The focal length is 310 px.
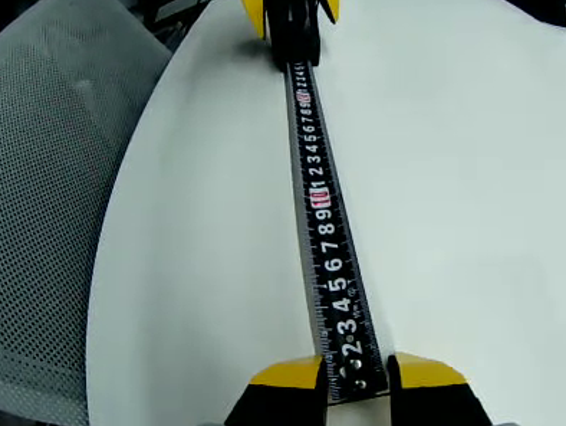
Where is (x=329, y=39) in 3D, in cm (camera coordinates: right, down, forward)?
(4.3, -18.9, 29.3)

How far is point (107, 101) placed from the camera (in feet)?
0.908

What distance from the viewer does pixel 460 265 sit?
0.135 meters

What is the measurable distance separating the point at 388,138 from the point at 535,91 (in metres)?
0.170

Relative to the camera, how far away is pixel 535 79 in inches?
7.99

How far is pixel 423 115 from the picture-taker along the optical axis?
0.652ft

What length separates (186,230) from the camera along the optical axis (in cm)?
18.8

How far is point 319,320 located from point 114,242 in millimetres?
159

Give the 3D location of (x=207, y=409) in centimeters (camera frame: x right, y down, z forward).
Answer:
(-4.3, 9.5, 12.6)

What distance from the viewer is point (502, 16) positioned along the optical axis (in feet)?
0.974

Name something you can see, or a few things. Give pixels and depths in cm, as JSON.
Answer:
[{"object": "blade", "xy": [321, 222], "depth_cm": 15.8}]

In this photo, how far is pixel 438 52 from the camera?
0.810 feet

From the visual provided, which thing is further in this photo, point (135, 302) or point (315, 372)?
point (135, 302)

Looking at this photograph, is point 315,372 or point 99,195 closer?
point 315,372

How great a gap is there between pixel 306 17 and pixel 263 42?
0.365ft

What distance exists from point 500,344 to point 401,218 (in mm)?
87

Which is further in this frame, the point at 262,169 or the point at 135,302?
the point at 262,169

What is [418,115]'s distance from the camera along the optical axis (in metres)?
0.200
